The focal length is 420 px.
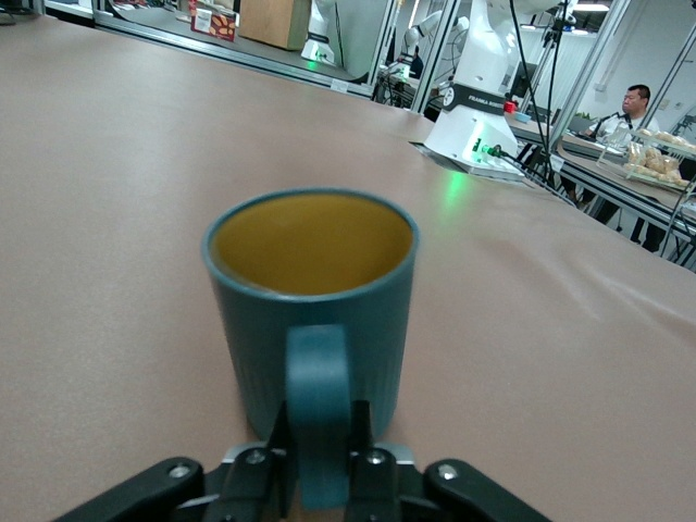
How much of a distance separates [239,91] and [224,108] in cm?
21.7

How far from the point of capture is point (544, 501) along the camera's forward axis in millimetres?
206

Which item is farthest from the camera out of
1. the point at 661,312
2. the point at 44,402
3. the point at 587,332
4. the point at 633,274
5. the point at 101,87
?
the point at 101,87

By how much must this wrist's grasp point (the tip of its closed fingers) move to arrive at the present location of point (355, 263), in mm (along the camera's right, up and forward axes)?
(12, 63, 34)

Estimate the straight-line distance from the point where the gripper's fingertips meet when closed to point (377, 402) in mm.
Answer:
26

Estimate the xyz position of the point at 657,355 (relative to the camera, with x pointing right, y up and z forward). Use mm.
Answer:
(275, -80, 375)

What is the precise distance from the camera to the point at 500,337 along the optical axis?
13.01 inches

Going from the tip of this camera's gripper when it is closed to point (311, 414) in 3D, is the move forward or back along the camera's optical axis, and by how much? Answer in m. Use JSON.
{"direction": "back", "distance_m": 0.041}

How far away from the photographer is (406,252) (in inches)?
6.68

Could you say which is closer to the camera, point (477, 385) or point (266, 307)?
point (266, 307)

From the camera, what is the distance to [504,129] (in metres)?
0.867

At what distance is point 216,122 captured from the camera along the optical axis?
2.269ft

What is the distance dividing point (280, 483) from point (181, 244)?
246mm

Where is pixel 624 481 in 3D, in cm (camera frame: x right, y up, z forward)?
(15.2, -12.0, 23.2)

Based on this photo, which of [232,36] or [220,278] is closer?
[220,278]

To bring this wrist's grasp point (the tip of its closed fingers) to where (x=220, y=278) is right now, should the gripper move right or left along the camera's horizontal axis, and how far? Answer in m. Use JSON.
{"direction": "left", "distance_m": 0.035}

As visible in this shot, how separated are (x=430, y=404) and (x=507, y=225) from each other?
1.393 feet

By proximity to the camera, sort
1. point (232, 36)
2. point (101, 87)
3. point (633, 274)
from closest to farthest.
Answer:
point (633, 274), point (101, 87), point (232, 36)

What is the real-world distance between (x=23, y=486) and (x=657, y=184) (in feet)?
6.418

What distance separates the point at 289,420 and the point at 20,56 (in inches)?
35.50

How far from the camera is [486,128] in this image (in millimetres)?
845

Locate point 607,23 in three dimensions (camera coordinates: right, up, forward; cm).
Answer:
(89.6, 84.9, 146.2)

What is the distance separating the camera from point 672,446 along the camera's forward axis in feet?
0.883

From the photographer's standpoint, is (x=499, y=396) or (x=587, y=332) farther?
(x=587, y=332)

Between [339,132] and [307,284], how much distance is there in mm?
733

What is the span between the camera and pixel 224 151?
1.846 ft

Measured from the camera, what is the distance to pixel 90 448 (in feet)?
0.558
